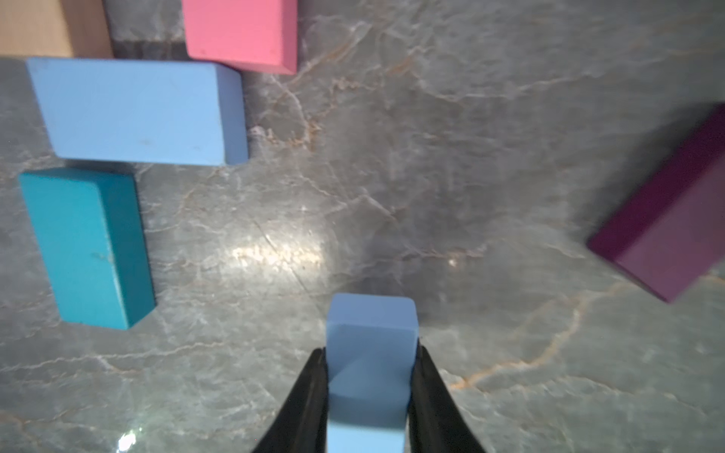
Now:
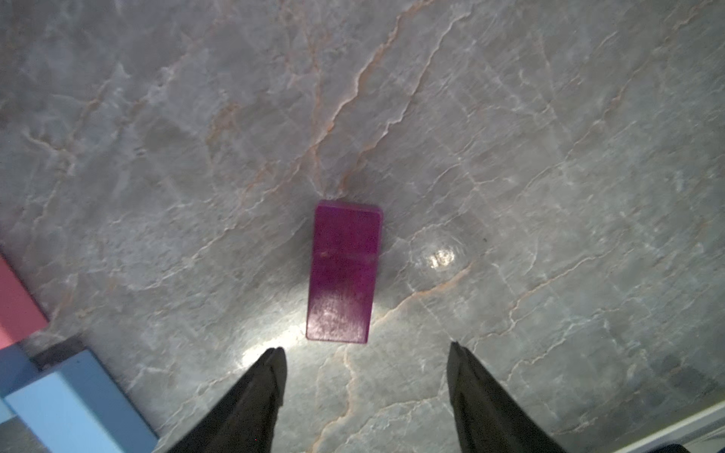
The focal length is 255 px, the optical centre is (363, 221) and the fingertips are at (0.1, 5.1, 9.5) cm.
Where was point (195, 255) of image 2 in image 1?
[526, 86]
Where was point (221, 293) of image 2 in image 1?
[517, 154]
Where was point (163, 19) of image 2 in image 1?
out of view
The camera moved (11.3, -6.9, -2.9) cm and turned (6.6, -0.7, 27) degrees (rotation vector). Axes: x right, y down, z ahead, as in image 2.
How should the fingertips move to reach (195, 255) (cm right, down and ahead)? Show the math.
Match in image 1: (526, 86)
Lens distortion: small
With the camera's turn undone = (526, 86) rotated by (-6.6, 0.7, -27) degrees = (451, 65)
Parallax in x = 451 - 195 = 256 px
Pixels from centre = 451 - 363 = 88 px
Depth = (focal length * move right - pixels from centre * move ahead) / parallax = (255 * 11.3 - 88 * (-2.9)) / 256 = (2881.5 - (-255.2)) / 256 = 3136.7 / 256 = 12.3 cm
Right of the camera = (x - centre x) * depth / focal length = (195 - 363) * 12.3 / 255 = -8.1 cm
Down from the camera = (y - centre y) * depth / focal length = (255 - 221) * 12.3 / 255 = 1.6 cm
Offset = (right, down, depth) - fingertips = (-8.1, 1.6, 12.3) - (0.1, 5.1, 9.5) = (-8.2, -3.5, 2.8) cm
Would the fingertips close on that exact spot? no
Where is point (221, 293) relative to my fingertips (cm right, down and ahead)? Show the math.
Match in image 1: (517, 154)
Lens distortion: small
With the camera's turn undone = (517, 154) rotated by (-6.6, 0.7, -27) degrees = (476, 123)
Parallax in x = 476 - 221 = 255 px
Pixels from centre = 476 - 363 = 113 px
Depth = (focal length * move right - pixels from centre * move ahead) / parallax = (255 * 11.3 - 113 * (-2.9)) / 255 = (2881.5 - (-327.7)) / 255 = 3209.2 / 255 = 12.6 cm
Right of the camera: about -7.0 cm
Down from the camera: about 3.3 cm
Offset = (right, down, depth) - fingertips = (-7.0, 3.3, 12.6) - (0.1, 5.1, 9.5) = (-7.1, -1.8, 3.1) cm
Would the fingertips close on that exact spot? no
